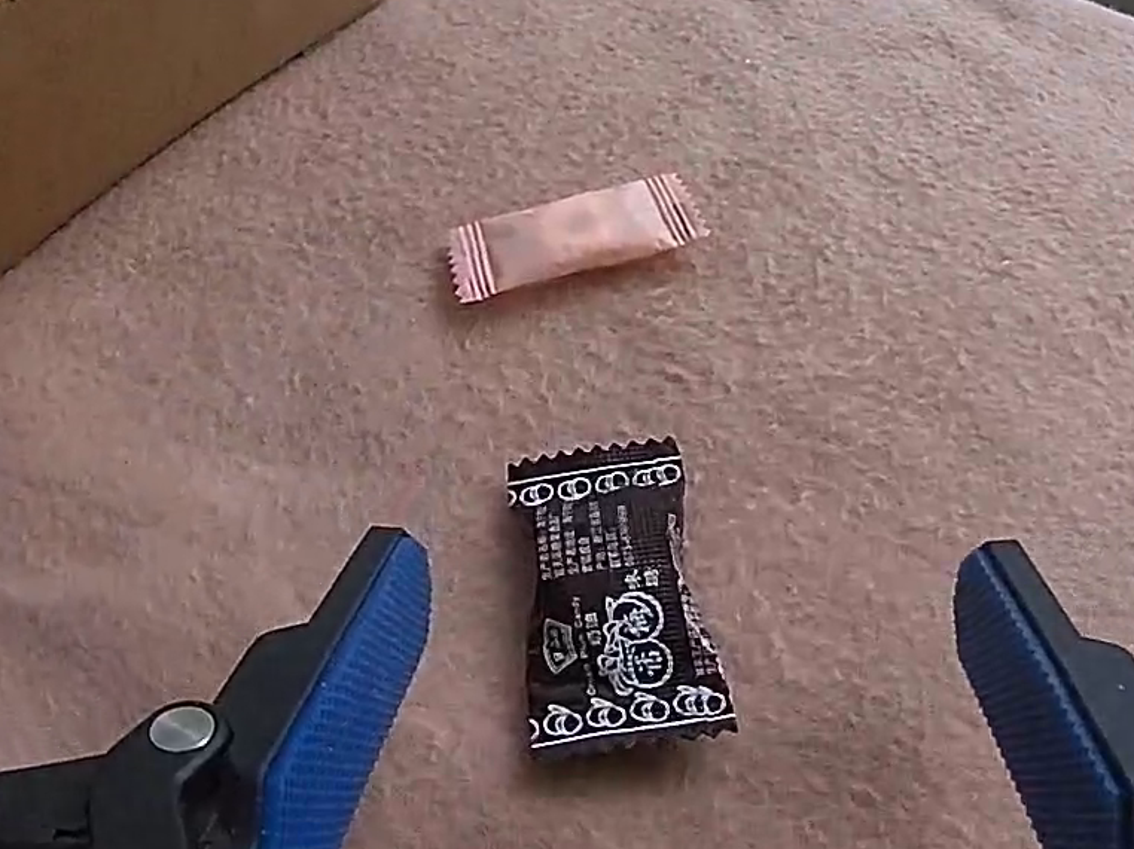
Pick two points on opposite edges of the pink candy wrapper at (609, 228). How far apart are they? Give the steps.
Real size ≈ 5.0 cm
Edge pixels: (449, 268), (696, 207)
Apparent size = √((696 − 449)² + (268 − 207)²) = 254 px
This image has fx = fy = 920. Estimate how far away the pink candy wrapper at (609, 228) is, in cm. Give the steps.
Distance from the camera = focal length × real size / apparent size = 920 × 5.0 / 254 = 18.1 cm
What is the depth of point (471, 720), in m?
0.12
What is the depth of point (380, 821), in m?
0.11
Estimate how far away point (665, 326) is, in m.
0.17
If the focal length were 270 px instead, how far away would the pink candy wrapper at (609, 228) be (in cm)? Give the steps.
Distance from the camera = focal length × real size / apparent size = 270 × 5.0 / 254 = 5.3 cm
